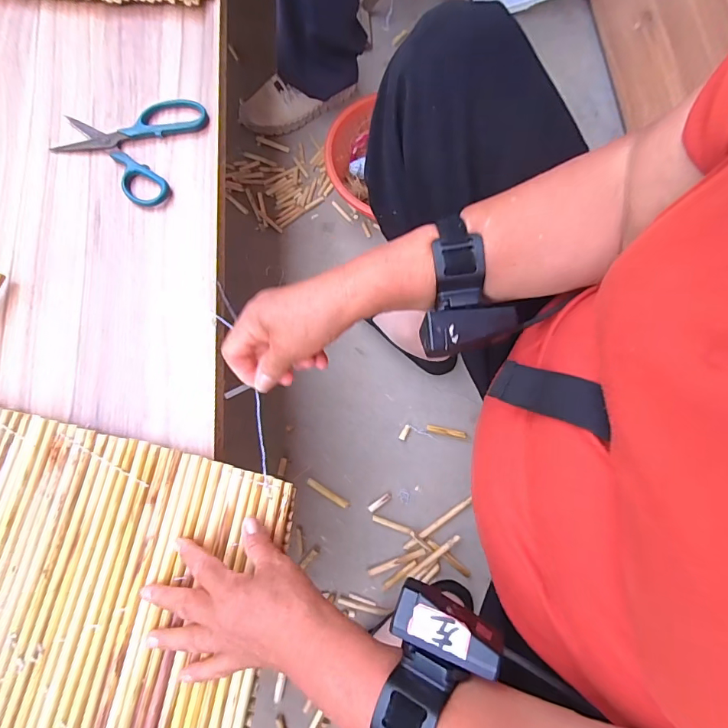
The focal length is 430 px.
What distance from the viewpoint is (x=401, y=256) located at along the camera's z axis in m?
0.310

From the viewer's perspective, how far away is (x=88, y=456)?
400 mm

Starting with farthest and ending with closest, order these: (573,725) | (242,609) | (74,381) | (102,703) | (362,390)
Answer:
(362,390), (74,381), (102,703), (242,609), (573,725)

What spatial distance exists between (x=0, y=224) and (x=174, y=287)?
0.225m

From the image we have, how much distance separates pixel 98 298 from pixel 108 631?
0.322 metres

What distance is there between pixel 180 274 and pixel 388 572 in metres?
0.510

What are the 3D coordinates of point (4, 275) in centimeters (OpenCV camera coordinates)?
(-38.8, -9.5, 46.2)

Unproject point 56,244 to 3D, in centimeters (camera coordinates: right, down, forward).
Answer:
(-34.5, -13.5, 48.1)

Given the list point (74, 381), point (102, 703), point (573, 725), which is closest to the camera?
point (573, 725)

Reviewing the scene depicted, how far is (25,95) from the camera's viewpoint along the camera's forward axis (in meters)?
0.538

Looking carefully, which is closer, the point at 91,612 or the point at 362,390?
the point at 91,612

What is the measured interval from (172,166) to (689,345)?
536 millimetres

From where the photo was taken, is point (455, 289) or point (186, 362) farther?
point (186, 362)

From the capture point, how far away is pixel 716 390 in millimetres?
175

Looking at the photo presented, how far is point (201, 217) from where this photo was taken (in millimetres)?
485

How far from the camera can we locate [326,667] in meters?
0.279

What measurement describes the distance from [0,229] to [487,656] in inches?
24.94

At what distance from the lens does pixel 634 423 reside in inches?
8.17

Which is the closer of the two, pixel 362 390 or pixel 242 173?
pixel 362 390

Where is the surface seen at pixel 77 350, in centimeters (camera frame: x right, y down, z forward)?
(-30.4, -1.4, 45.5)

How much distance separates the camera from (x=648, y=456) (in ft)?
0.652

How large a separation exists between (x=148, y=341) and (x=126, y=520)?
18.0 cm

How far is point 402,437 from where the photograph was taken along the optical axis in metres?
0.697
